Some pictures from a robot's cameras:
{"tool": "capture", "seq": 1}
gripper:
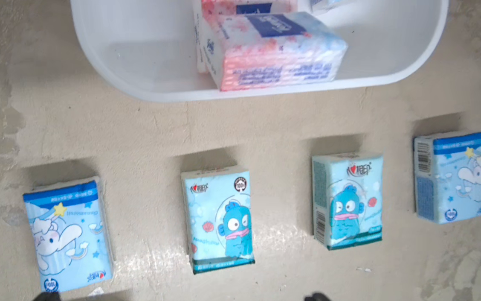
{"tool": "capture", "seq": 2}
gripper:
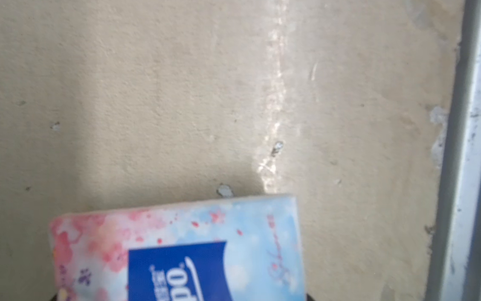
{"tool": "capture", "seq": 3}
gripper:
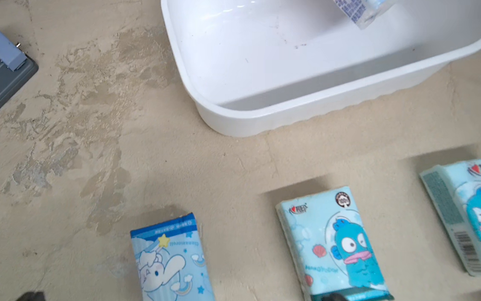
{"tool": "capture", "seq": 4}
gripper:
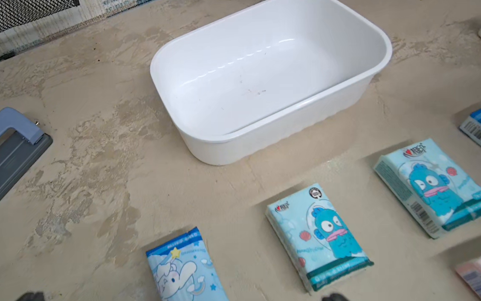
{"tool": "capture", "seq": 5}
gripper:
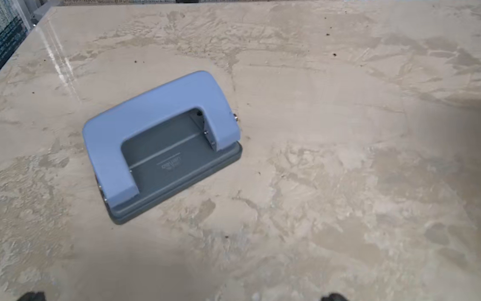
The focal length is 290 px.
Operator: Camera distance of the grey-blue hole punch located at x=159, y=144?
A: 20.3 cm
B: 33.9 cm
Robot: A
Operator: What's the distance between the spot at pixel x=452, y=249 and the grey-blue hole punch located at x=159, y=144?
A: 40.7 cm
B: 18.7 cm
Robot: B
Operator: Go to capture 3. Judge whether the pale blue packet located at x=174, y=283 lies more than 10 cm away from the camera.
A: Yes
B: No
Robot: A
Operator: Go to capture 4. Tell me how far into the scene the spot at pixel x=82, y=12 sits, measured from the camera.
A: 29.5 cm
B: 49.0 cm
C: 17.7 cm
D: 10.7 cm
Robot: B
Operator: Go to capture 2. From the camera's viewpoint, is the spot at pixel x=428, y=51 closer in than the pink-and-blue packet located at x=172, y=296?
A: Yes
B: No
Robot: B
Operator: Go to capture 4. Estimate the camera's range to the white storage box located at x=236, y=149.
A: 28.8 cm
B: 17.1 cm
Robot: A
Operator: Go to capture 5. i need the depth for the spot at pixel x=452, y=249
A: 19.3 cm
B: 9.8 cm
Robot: A
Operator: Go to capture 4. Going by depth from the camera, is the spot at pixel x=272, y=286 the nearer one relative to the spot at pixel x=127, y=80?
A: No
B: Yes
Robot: B
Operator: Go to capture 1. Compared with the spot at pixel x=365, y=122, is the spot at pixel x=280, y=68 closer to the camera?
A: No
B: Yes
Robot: B
